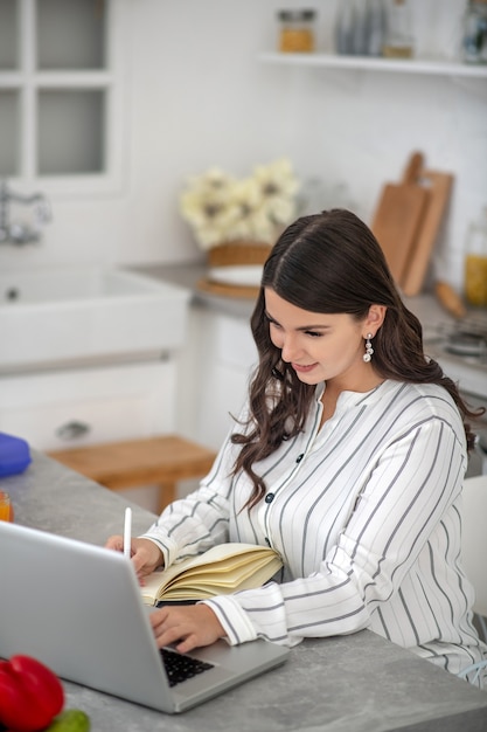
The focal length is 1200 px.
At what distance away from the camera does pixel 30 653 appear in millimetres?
1554

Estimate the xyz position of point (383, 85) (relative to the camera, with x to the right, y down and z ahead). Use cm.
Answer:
(47, -94, 403)

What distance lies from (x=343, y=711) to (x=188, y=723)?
194 millimetres

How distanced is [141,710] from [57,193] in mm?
2825

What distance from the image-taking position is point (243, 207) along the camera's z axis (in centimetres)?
414

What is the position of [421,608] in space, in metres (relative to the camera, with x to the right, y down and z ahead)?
(0.27, 0.37, 1.84)

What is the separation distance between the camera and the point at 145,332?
3.74 m

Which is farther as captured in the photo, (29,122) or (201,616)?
(29,122)

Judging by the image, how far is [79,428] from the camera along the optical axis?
3.73m

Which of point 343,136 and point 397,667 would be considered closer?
point 397,667

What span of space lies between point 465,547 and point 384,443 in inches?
17.9

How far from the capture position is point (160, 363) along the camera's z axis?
3881 mm

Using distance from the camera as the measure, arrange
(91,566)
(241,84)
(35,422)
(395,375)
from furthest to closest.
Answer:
(241,84) → (35,422) → (395,375) → (91,566)

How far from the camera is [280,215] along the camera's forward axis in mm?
4148

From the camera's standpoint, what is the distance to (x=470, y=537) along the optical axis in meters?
2.17

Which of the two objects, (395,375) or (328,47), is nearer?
(395,375)

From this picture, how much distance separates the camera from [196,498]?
6.82ft

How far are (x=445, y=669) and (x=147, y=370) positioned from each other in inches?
86.1

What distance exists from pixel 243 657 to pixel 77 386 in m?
2.20

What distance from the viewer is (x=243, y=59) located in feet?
14.2

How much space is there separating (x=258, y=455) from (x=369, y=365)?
0.82 feet

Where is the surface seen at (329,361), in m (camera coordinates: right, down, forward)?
(0.13, -0.01, 1.85)

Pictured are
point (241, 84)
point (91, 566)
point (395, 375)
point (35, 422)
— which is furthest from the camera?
point (241, 84)
